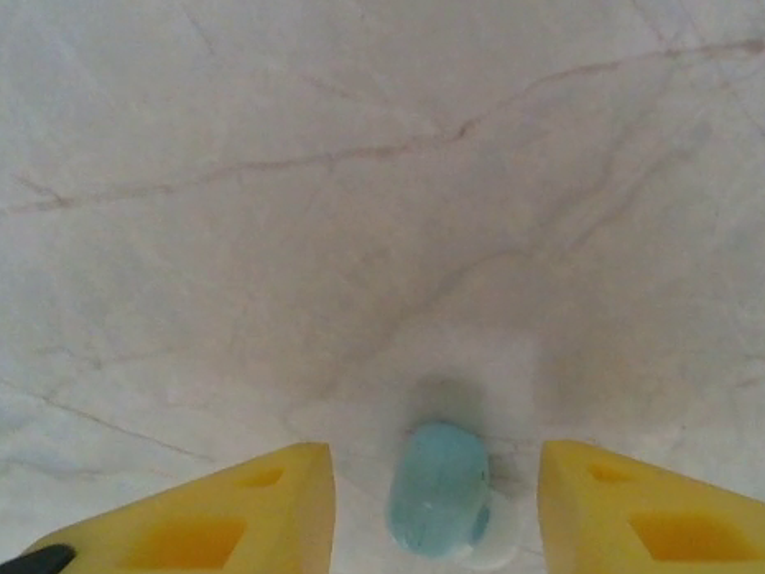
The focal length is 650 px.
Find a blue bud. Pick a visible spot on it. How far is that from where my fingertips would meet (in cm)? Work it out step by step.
Where the fingertips would meet: at (433, 476), depth ≈ 9.3 cm
Blue bud: at (440, 489), depth ≈ 9.7 cm
Forward = object depth − fingertip depth = 9.7 − 9.3 = 0.4 cm
Right of the fingertips ≈ 0.1 cm
Down from the fingertips ≈ 0.4 cm
Distance = √(forward² + right² + down²) = √(0.4² + 0.1² + 0.4²) = 0.6 cm
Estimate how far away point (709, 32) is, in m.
0.076
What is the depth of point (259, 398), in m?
0.106
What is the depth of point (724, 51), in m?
0.076
